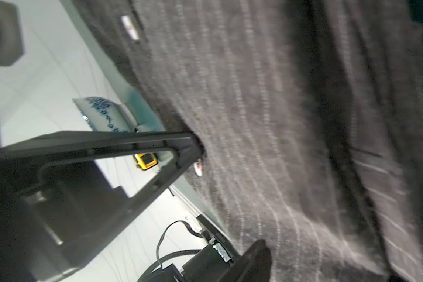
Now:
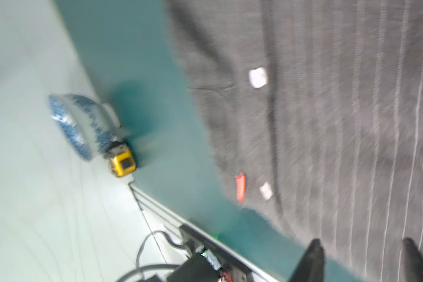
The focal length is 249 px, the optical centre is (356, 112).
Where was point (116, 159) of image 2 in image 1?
[137, 154]
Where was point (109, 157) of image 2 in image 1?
[131, 154]
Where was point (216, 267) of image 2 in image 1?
[226, 259]
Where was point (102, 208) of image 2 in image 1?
hidden
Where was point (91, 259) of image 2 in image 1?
[132, 239]
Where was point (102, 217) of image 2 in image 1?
hidden
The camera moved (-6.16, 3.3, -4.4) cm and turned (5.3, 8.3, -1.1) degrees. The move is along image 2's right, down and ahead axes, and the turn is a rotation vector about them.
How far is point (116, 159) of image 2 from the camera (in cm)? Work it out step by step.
Same point in image 1: (137, 154)
Lens distortion: small
With the camera's turn undone = (137, 154) rotated by (-5.3, -8.3, 1.1) degrees = (56, 182)
Shift in x = 56 − 116 = -60 px
Pixels from centre = 56 − 356 = -300 px
Depth = (focal length × move right − pixels from centre × move ahead) ÷ shift = (249 × (-6.16) − (-300) × (-4.4)) ÷ (-60) = (-1533.84 − 1320) ÷ (-60) = -2853.84 ÷ (-60) = 47.6 cm
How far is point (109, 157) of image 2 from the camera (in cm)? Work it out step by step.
Same point in image 1: (131, 154)
Lens distortion: small
With the camera's turn undone = (131, 154) rotated by (-5.3, -8.3, 1.1) degrees = (47, 182)
Shift in x = 47 − 109 = -62 px
Pixels from centre = 47 − 356 = -309 px
Depth = (focal length × move right − pixels from centre × move ahead) ÷ shift = (249 × (-6.16) − (-309) × (-4.4)) ÷ (-62) = (-1533.84 − 1359.6) ÷ (-62) = -2893.44 ÷ (-62) = 46.7 cm
